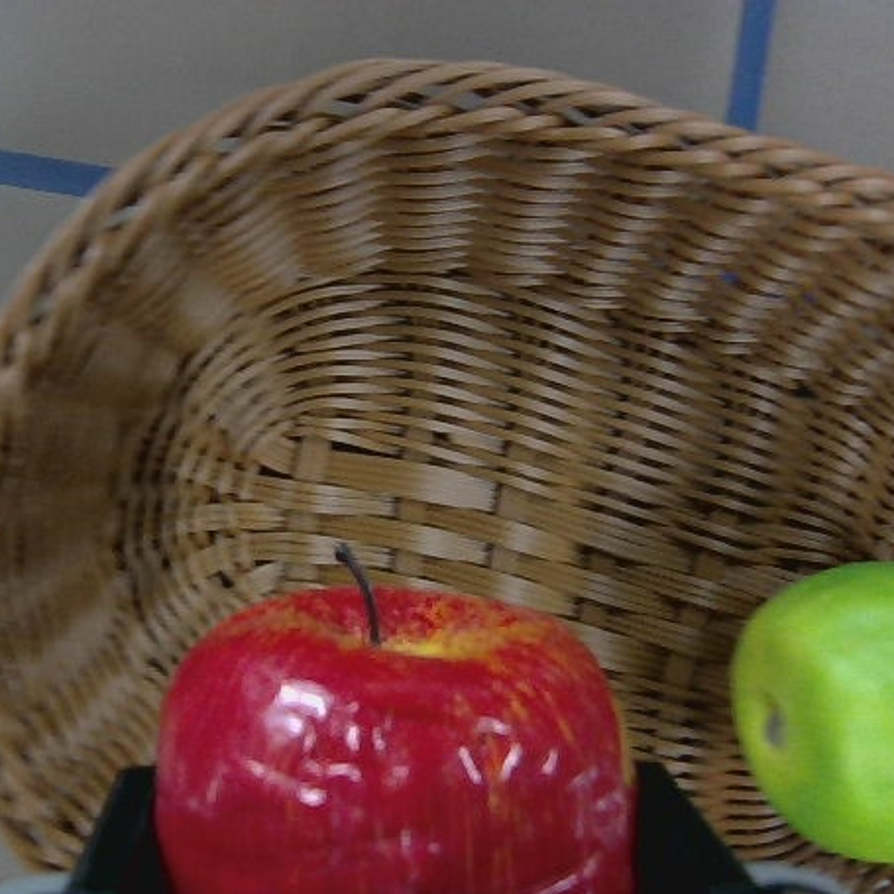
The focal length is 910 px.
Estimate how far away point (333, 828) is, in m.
0.115
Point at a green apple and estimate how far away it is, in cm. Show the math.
Pixel: (838, 669)
Endpoints: (838, 566), (838, 851)
Size in the image = 851 − 566 = 285 px
True size ≈ 7.5 cm
Distance from the camera = focal length × true size / size in the image = 910 × 7.5 / 285 = 23.9 cm
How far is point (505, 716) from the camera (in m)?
0.120
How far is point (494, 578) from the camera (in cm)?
28.3
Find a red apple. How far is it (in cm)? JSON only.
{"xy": [423, 786], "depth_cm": 11.4}
